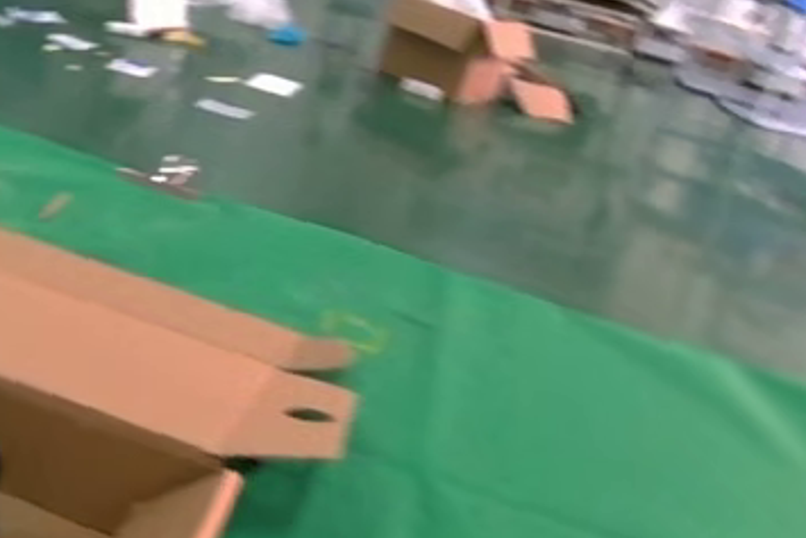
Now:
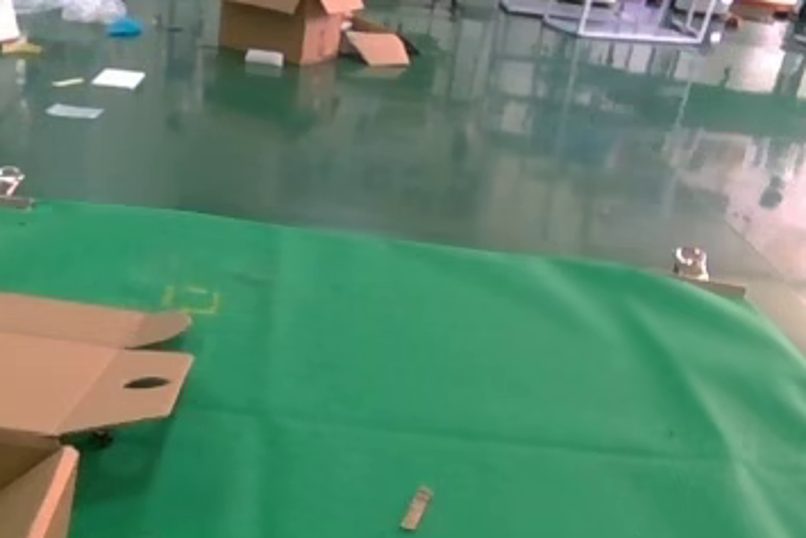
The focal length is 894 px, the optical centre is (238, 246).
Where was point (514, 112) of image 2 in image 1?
[667, 190]
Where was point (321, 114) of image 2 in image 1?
[466, 156]
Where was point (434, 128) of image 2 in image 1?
[583, 192]
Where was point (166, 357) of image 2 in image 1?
[327, 390]
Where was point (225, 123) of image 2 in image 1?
[370, 148]
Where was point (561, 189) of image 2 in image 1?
[710, 281]
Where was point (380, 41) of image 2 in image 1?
[541, 94]
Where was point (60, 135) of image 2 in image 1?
[205, 129]
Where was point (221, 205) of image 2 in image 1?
[352, 229]
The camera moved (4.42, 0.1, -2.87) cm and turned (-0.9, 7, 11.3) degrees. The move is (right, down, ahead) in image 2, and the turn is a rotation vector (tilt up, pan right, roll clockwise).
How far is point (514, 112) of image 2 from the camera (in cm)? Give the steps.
Match in image 1: (667, 190)
Lens distortion: small
Corrected for the turn = (667, 190) rotated by (0.9, -7, -11.3) degrees = (521, 110)
Shift in x = 521 - 514 = 7 px, too small to triangulate
Depth by eye ≈ 385.5 cm
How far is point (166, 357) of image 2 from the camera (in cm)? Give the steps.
Match in image 1: (327, 390)
Lens distortion: small
Corrected for the turn = (327, 390) rotated by (0.9, -7, -11.3) degrees = (243, 365)
Shift in x = 243 - 166 = 77 px
Pixels from centre = 243 - 238 = 5 px
Depth = (focal length · move right - pixels from centre · move ahead) / shift = (894 · 4.42 - 5 · (-2.87)) / 77 = (3951.48 - (-14.35)) / 77 = 3965.83 / 77 = 51.5 cm
